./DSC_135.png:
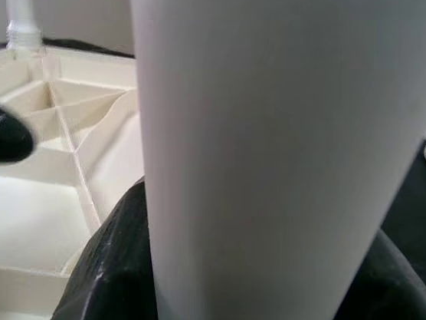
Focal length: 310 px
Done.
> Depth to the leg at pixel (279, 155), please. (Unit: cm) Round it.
5 cm
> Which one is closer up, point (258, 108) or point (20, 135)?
point (258, 108)
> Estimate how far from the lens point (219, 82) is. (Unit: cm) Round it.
5 cm
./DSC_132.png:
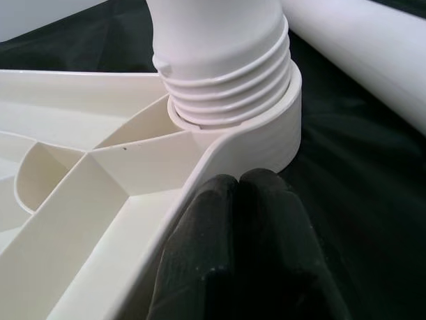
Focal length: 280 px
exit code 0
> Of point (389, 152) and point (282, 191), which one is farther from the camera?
point (389, 152)
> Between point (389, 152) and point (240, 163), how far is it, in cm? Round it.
7 cm
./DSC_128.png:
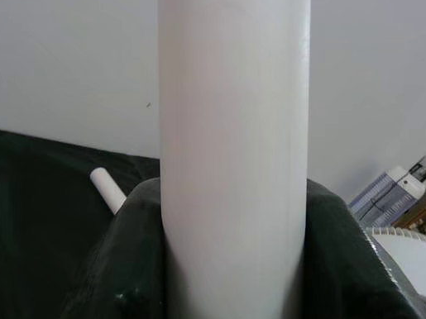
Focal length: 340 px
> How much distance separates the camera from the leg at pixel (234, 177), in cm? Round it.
6 cm
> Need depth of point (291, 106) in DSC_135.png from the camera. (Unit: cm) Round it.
5 cm
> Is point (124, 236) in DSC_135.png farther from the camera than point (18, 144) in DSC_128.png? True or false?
false
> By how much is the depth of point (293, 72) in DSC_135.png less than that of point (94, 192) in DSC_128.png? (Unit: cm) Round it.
49 cm
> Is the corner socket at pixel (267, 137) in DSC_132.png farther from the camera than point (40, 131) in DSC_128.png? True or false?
false
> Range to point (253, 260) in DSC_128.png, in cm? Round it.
6 cm
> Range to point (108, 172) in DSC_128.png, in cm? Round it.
56 cm
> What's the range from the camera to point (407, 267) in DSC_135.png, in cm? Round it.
6 cm
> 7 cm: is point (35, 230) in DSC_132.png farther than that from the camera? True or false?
true
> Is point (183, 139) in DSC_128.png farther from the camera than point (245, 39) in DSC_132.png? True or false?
false
